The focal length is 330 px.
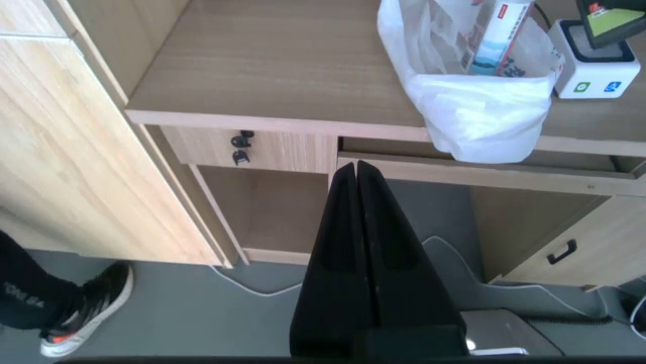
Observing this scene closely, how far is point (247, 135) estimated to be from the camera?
52.7 cm

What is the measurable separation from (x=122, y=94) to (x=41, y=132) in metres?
0.193

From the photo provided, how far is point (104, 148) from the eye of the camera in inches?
22.86

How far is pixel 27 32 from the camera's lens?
0.406 m

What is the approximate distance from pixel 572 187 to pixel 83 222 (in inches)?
42.86

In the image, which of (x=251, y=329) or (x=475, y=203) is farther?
(x=475, y=203)

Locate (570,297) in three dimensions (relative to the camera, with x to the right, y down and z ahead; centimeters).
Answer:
(78.8, 34.7, 104.2)

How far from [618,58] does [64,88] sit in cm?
80.3

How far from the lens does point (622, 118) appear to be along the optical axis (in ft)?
1.616

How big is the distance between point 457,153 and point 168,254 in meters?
0.856

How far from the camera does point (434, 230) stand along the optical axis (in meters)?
1.167

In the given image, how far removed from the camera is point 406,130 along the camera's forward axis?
48.1cm

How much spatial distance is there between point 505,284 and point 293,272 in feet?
2.252

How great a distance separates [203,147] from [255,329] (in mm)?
659

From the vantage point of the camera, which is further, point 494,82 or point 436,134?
point 436,134

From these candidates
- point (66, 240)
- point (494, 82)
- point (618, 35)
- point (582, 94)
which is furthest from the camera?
point (66, 240)

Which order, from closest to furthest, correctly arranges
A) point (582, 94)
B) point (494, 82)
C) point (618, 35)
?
point (494, 82) < point (618, 35) < point (582, 94)

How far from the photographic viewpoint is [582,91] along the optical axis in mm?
500

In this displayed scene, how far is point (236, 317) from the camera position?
102.6 cm

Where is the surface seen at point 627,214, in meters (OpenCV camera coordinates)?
(0.598, 0.053, 0.645)

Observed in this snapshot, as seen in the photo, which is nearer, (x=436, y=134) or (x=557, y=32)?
(x=436, y=134)

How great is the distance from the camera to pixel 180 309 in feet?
3.423

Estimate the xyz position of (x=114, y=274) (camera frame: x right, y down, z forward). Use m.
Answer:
(-0.654, 0.275, 1.050)
